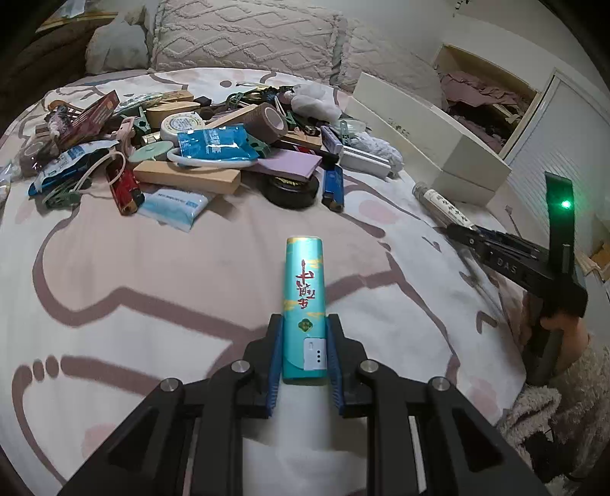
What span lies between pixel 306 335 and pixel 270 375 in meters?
0.033

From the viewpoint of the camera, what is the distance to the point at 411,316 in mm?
140

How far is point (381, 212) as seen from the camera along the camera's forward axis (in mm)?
223

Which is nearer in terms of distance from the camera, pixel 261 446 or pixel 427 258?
pixel 261 446

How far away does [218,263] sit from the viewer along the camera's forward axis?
0.132 m

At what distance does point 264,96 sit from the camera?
1.085 feet

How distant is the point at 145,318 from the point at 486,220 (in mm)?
491

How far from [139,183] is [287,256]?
0.144 metres

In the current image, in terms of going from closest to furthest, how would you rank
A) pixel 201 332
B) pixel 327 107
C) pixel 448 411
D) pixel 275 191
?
pixel 448 411 < pixel 201 332 < pixel 275 191 < pixel 327 107

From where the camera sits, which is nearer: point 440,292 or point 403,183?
point 440,292

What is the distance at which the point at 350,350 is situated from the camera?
8.8 centimetres

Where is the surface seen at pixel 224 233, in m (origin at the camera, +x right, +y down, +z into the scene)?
(-0.053, -0.010, 0.150)

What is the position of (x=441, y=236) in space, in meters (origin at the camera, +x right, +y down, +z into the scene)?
(0.153, -0.015, 0.233)

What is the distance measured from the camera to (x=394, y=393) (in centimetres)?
6.1

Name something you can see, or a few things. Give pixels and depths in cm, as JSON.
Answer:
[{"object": "teal tube", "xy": [304, 301], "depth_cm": 11.4}]

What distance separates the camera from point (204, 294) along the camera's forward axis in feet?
0.374

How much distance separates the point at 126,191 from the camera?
13.9 cm

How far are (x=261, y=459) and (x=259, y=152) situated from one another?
0.201 metres
